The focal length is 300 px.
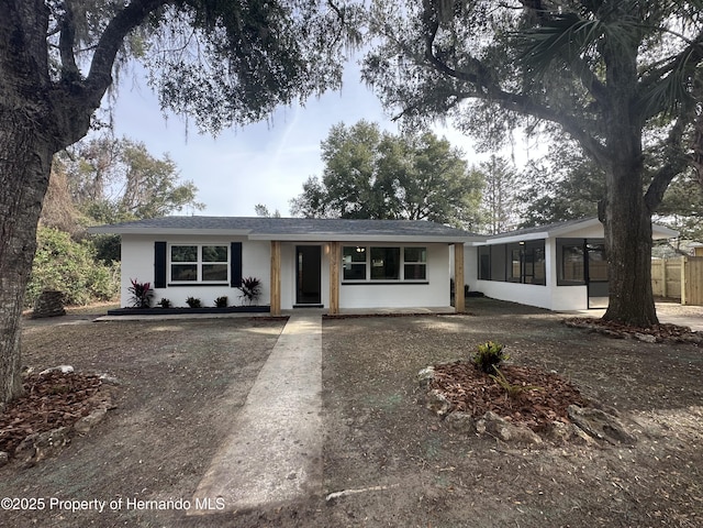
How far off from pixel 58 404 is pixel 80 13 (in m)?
4.66

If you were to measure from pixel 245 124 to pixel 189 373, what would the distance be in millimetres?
4916

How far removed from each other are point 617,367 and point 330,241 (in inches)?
253

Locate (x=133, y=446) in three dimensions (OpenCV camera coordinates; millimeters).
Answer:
(-1836, 1530, 2557)

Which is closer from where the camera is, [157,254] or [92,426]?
[92,426]

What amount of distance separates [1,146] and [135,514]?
3546 mm

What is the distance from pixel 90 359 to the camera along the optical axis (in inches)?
187

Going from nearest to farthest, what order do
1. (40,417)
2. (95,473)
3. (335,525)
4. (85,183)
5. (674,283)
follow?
1. (335,525)
2. (95,473)
3. (40,417)
4. (674,283)
5. (85,183)

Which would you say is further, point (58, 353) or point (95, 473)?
point (58, 353)

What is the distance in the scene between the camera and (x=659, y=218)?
57.1ft

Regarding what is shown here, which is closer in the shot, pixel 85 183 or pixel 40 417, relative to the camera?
pixel 40 417

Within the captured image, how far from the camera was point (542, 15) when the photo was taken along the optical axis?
19.2 ft

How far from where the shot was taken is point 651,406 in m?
3.20

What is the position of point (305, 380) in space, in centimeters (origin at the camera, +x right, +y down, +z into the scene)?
(-60, 152, 399)

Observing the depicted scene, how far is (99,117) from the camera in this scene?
5.32 m

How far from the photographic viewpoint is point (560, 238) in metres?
9.59

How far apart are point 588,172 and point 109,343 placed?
65.1ft

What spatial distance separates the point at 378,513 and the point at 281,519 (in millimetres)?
577

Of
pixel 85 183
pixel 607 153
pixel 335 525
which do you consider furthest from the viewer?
pixel 85 183

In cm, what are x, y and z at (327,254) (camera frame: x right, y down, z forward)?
(-73, -29, 942)

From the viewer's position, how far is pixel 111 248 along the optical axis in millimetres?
12547

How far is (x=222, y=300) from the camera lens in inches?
356

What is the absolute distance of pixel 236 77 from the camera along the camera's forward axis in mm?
5633
